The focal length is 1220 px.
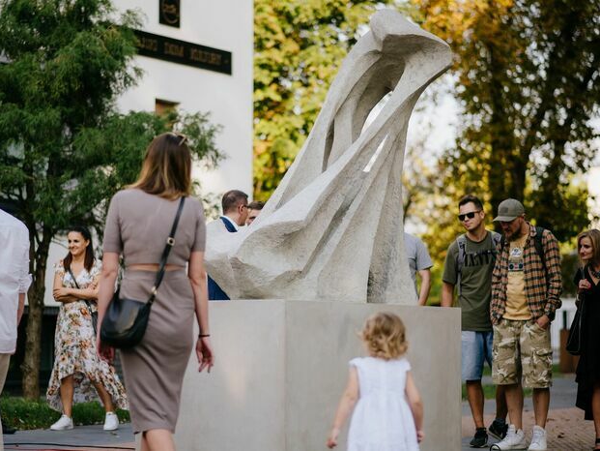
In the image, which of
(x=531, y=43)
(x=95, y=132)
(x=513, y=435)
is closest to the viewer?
(x=513, y=435)

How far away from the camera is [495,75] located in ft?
81.3

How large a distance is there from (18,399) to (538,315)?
6230mm

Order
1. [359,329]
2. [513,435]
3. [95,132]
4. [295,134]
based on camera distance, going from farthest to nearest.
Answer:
1. [295,134]
2. [95,132]
3. [513,435]
4. [359,329]

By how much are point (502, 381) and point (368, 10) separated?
894 inches

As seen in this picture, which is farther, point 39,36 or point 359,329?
point 39,36

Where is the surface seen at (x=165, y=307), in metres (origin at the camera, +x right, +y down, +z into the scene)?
(-0.63, 0.39, 5.75)

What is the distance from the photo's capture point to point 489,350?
1104 centimetres

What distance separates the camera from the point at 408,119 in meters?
8.89

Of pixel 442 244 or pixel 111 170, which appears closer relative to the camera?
pixel 111 170

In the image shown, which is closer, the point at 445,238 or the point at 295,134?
the point at 295,134

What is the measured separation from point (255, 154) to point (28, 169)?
16573mm

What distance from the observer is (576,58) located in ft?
80.5

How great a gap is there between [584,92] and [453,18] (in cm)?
329

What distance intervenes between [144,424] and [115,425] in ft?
18.9

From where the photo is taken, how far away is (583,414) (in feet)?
47.0

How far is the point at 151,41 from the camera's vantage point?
21.1 metres

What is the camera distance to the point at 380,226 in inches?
349

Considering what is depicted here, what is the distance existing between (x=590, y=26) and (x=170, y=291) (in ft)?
66.0

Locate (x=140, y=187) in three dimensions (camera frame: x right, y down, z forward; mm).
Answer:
(-771, -185, 5884)

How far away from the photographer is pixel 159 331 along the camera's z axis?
571cm

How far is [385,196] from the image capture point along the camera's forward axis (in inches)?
346

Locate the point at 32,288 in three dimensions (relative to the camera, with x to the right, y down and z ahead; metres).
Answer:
(-3.20, 0.76, 14.51)
